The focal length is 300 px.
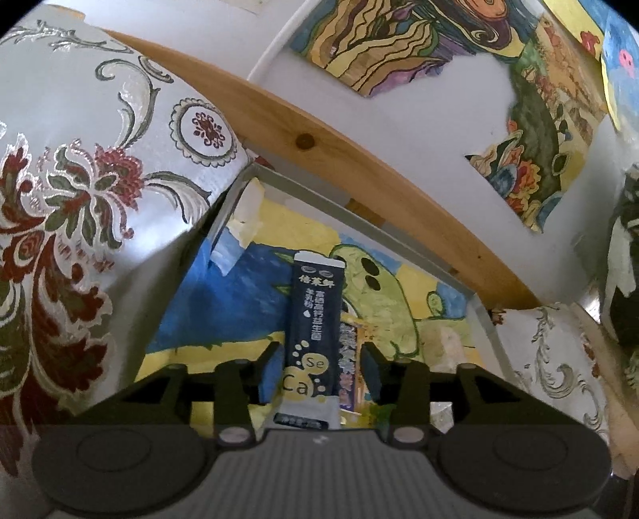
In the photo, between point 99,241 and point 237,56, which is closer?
point 99,241

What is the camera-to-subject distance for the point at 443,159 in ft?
1.23

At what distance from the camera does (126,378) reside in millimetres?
123

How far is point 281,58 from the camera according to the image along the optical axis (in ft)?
0.94

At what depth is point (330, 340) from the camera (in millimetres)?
194

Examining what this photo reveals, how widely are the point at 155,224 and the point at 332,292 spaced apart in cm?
14.3

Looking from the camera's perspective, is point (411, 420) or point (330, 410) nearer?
point (411, 420)

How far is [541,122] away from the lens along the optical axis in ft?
1.13

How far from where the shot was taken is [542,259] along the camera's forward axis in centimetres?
48.7

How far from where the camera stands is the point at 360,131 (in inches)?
13.74

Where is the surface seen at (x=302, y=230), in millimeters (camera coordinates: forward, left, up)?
(290, 19, 46)

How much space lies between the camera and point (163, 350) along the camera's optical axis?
10.8 cm

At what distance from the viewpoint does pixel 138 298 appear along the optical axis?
0.13m

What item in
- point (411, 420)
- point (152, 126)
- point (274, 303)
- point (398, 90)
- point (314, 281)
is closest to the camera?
point (411, 420)

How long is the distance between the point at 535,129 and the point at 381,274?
1.234ft

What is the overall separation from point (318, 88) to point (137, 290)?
1.033 ft

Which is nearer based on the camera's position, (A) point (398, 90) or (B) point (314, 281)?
(B) point (314, 281)

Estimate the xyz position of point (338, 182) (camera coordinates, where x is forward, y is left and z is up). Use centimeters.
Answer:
(31.5, -1.8, 10.5)

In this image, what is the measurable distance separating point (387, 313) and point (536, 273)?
1.455 feet

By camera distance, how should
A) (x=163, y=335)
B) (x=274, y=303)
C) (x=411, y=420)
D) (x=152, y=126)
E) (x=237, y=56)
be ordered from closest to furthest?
1. (x=411, y=420)
2. (x=163, y=335)
3. (x=152, y=126)
4. (x=274, y=303)
5. (x=237, y=56)

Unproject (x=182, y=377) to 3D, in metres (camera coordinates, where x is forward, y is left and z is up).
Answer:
(0.085, 0.046, -0.033)

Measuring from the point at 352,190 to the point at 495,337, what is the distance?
265 mm

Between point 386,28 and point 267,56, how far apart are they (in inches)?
6.25
